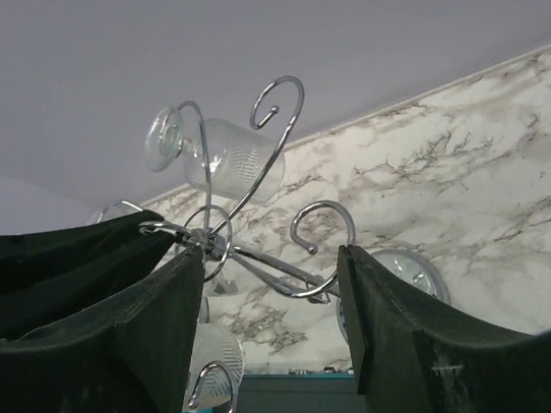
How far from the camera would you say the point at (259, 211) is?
Depth: 720 mm.
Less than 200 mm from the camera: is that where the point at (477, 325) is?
Yep
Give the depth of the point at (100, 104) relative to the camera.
Somewhere near 652 mm.
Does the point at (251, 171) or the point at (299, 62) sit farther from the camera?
The farther one is the point at (299, 62).
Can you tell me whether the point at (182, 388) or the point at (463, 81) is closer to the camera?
The point at (182, 388) sits closer.
